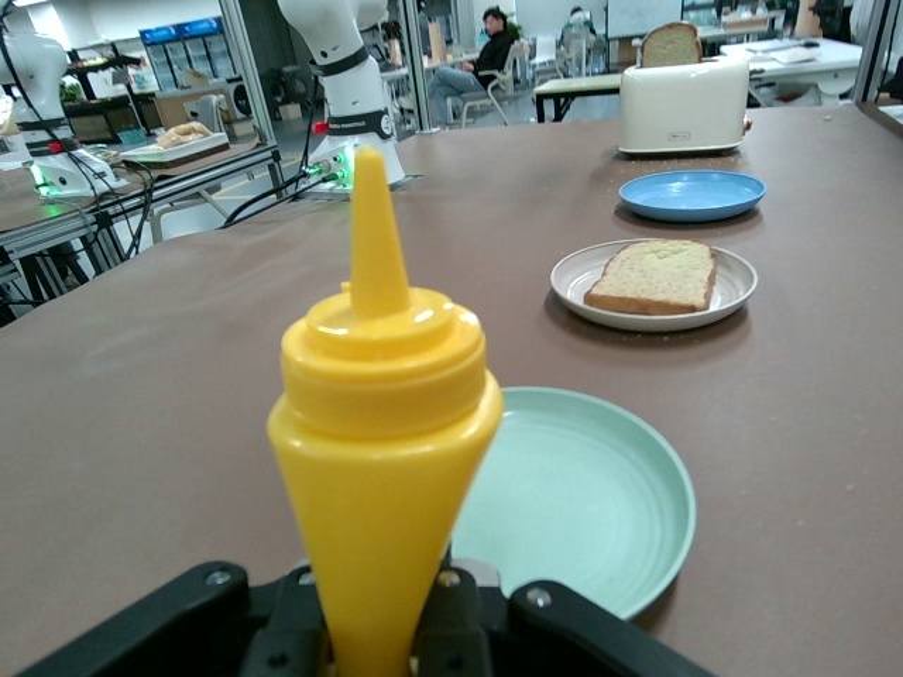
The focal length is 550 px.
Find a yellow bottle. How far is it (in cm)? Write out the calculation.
Pixel: (384, 422)
Edge pixels: (285, 388), (480, 458)
Apparent span = √((480 − 285)² + (458 − 388)²) = 207 px
Actual span ≈ 3.5 cm
Depth = focal length × actual span ÷ apparent span = 550 × 3.5 ÷ 207 = 9.3 cm
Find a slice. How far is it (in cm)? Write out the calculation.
Pixel: (656, 275)
Edge pixels: (601, 277), (714, 277)
Apparent span = 714 − 601 = 113 px
Actual span ≈ 10.8 cm
Depth = focal length × actual span ÷ apparent span = 550 × 10.8 ÷ 113 = 52.6 cm
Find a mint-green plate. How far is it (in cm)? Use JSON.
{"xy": [582, 501], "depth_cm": 33.1}
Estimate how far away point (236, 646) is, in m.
0.100
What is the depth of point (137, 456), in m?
0.431
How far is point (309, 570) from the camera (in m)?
0.119
